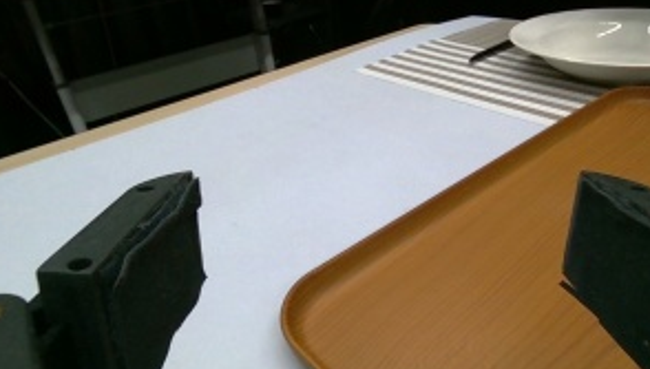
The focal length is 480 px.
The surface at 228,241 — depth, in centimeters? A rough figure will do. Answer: 30cm or so.
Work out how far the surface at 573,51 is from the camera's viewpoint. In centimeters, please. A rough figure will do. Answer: The depth is 51cm.
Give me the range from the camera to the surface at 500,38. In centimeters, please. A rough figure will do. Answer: The camera is 61cm from the surface at 500,38.
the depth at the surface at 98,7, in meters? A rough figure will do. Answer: I'd estimate 1.65m.
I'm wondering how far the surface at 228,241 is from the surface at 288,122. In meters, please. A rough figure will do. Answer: It comes to 0.18m.
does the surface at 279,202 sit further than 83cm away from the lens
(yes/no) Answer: no
